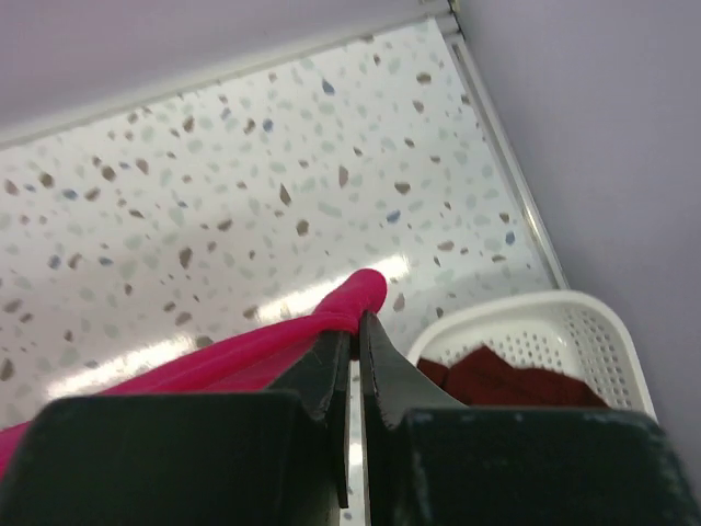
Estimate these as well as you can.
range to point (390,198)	52.7 cm
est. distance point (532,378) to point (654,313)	14.2 cm
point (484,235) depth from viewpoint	52.9 cm
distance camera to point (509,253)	52.8 cm
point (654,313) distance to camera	44.2 cm
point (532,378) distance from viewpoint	49.0 cm
